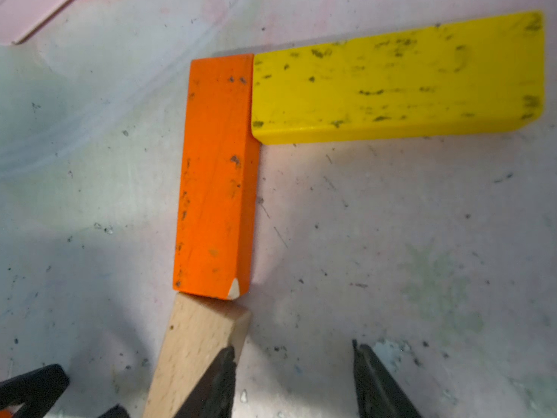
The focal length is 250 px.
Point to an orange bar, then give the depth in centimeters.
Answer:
(217, 173), 10.0 centimeters

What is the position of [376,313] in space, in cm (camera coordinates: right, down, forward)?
(3.6, 3.6, 9.3)

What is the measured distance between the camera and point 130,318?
12.9cm

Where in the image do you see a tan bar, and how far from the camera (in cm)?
(193,354), 10.0 cm

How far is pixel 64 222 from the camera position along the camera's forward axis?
0.147 metres

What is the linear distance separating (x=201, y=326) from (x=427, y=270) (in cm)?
8.6

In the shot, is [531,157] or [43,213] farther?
[43,213]

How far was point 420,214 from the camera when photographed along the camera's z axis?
89 mm

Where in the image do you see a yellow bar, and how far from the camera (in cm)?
(396, 79), 8.1 cm

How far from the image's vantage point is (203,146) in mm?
102

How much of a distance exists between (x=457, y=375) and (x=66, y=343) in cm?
18.7

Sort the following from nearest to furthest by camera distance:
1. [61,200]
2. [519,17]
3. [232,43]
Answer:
[519,17] → [232,43] → [61,200]

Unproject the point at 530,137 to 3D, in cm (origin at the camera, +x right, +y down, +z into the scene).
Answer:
(8.2, -2.2, 8.0)

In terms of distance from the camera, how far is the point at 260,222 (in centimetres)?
10.8

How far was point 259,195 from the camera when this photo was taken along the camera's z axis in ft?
0.357

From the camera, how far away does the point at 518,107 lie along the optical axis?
70mm

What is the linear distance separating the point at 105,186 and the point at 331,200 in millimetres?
119

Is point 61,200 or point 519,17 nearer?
point 519,17

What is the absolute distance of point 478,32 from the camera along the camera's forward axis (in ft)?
0.243

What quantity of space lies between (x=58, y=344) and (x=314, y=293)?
148 millimetres
